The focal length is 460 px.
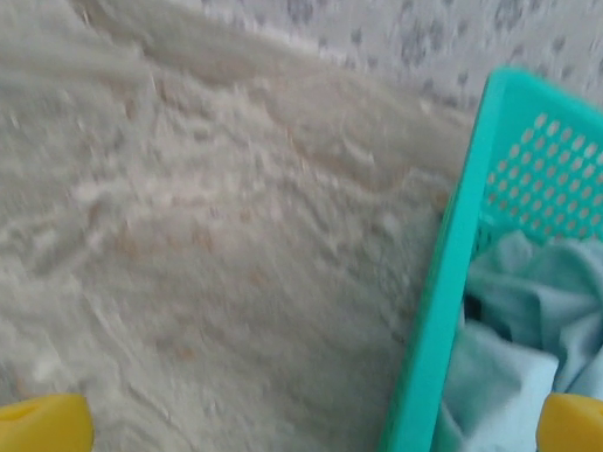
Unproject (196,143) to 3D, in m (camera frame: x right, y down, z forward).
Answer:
(-0.073, -0.058, 0.326)

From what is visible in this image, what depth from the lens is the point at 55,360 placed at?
22.1cm

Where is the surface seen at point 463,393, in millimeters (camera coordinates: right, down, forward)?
(62, 64, 171)

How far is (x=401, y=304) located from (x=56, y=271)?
209mm

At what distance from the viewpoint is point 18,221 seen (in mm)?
254

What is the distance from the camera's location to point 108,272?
254 millimetres

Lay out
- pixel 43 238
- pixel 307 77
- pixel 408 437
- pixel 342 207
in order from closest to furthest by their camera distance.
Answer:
pixel 408 437, pixel 43 238, pixel 342 207, pixel 307 77

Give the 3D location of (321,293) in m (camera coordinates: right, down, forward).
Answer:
(0.013, 0.043, 0.289)

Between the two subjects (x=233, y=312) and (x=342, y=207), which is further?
(x=342, y=207)

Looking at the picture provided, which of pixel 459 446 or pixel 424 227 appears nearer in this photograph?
pixel 459 446

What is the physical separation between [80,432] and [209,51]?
1.151ft

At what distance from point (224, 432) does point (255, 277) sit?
92 millimetres

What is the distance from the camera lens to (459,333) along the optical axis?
190mm

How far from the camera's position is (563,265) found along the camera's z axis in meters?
0.29

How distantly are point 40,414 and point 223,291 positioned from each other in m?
0.19

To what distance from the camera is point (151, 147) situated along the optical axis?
311 mm

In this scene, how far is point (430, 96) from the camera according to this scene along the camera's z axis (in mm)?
456

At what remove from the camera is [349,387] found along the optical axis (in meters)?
0.26

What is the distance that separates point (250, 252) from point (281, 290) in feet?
0.10

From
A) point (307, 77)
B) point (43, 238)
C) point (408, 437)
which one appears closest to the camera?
point (408, 437)

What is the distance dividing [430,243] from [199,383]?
0.20 m

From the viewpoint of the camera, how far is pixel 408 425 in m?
0.15

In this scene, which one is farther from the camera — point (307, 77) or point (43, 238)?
point (307, 77)
